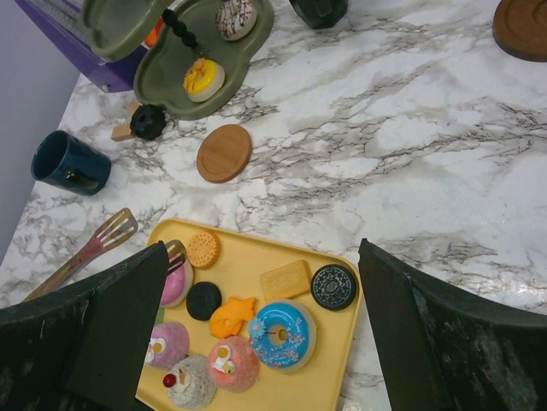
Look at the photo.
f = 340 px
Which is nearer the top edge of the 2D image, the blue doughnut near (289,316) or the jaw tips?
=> The jaw tips
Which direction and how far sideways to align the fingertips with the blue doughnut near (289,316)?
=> Right by 2.0 cm
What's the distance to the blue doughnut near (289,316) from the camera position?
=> 32.8 cm
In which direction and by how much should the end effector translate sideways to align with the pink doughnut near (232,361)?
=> Left by 3.7 cm
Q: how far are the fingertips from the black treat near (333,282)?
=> 20.6 cm
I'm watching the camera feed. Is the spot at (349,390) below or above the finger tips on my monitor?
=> Below
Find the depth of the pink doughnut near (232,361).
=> 33.8 cm
